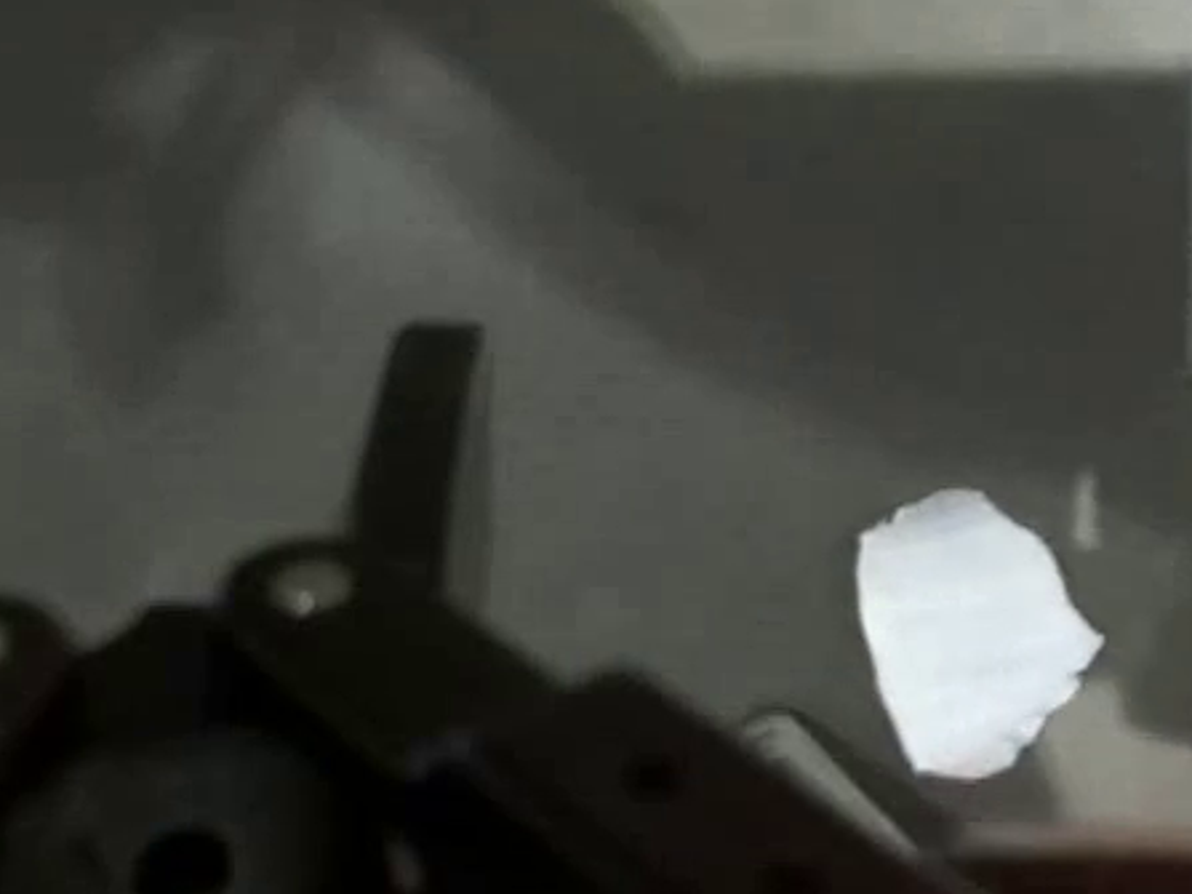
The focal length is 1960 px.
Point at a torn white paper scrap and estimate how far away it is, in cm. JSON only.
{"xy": [974, 636], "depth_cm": 30.6}
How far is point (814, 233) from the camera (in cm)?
30.4
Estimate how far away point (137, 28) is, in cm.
32.2
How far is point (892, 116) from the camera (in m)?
0.299
